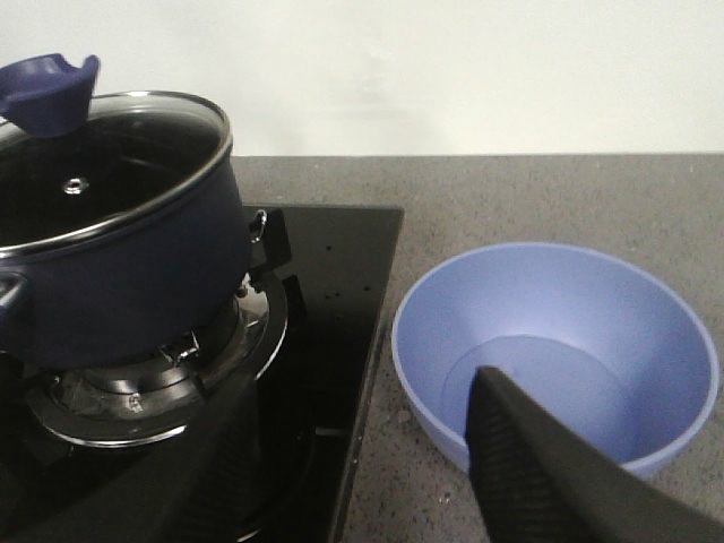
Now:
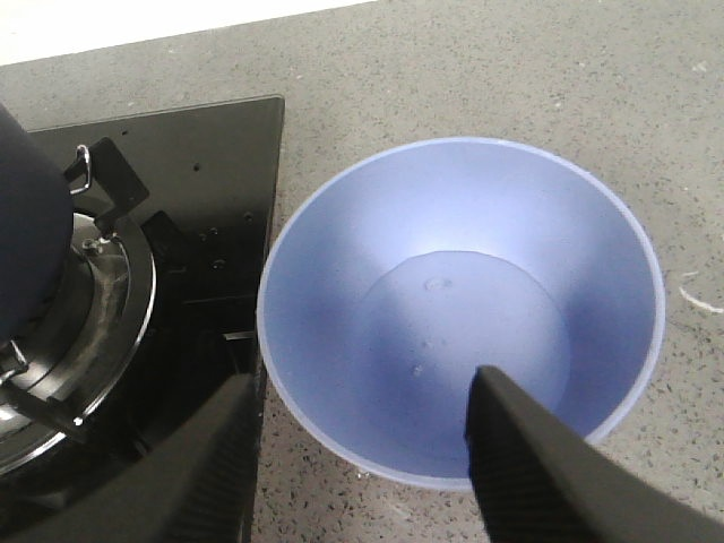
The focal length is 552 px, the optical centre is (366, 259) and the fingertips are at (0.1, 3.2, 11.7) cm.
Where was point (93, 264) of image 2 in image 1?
[239, 304]
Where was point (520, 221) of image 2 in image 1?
[599, 318]
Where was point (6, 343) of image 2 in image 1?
[189, 331]
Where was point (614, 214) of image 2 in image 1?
[679, 313]
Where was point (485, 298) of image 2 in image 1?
[563, 377]
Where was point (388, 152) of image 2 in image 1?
[492, 247]
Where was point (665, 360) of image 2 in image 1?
[715, 438]
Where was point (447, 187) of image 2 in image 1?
[540, 282]
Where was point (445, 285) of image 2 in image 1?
[528, 361]
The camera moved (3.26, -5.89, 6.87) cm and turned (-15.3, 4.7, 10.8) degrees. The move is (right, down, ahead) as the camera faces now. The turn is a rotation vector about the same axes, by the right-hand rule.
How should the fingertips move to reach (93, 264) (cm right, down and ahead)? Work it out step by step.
Same point in image 1: (239, 304)
Lens distortion: small
Without the rotation = (239, 304) rotated by (15.3, -4.7, -10.8) degrees = (186, 184)
Parallax in x = 186 - 93 = 93 px
Pixels from centre = 186 - 366 = -180 px
Depth = (focal length * move right - pixels from centre * move ahead) / parallax = (552 * 3.26 - (-180) * 6.87) / 93 = (1799.52 - (-1236.6)) / 93 = 3036.12 / 93 = 32.6 cm
Right of the camera ~ -16.0 cm
Down from the camera ~ 0.2 cm
Offset = (right, down, depth) - fingertips = (-16.0, 0.2, 32.6) - (0.1, 3.2, 11.7) = (-16.1, -3.0, 20.9) cm
Between the fingers? no
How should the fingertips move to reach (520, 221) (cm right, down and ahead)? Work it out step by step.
Same point in image 1: (599, 318)
Lens distortion: small
Without the rotation = (599, 318) rotated by (15.3, -4.7, -10.8) degrees = (544, 131)
Parallax in y = 131 - 221 = -90 px
Pixels from centre = 131 - 259 = -128 px
Depth = (focal length * move down - pixels from centre * move ahead) / parallax = (552 * (-5.89) - (-128) * 6.87) / (-90) = (-3251.28 - (-879.36)) / (-90) = -2371.92 / (-90) = 26.4 cm
Right of the camera = (x - centre x) * depth / focal length = (520 - 366) * 26.4 / 552 = 7.4 cm
Down from the camera = (y - centre y) * depth / focal length = (221 - 259) * 26.4 / 552 = -1.8 cm
Offset = (right, down, depth) - fingertips = (7.4, -1.8, 26.4) - (0.1, 3.2, 11.7) = (7.3, -5.0, 14.7) cm
Between the fingers? no
